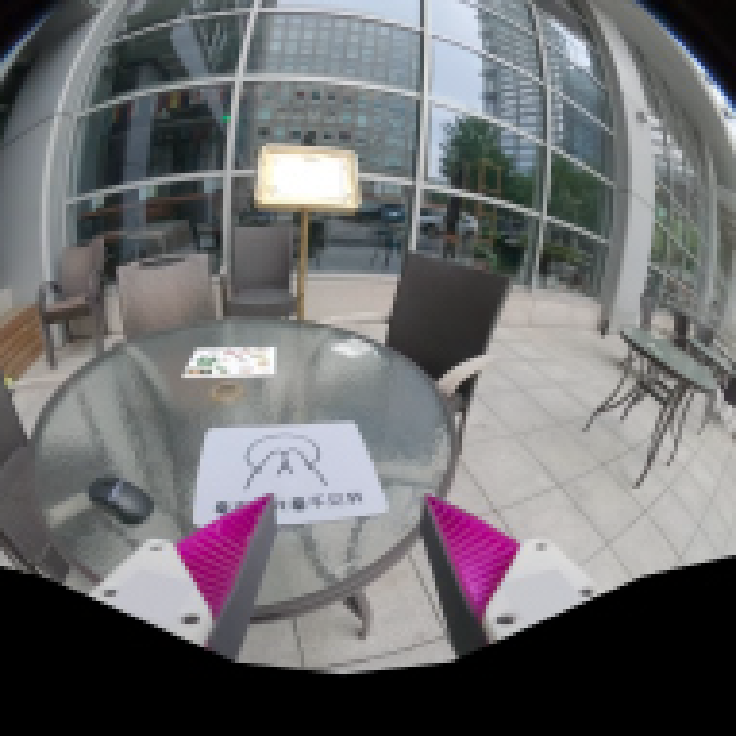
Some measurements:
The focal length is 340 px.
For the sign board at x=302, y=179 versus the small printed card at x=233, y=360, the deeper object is the sign board.
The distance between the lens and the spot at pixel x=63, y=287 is 201.8cm.
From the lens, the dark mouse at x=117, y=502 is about 32.4cm away.
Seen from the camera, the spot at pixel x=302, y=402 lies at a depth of 65.5cm.
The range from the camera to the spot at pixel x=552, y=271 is 387.5cm.
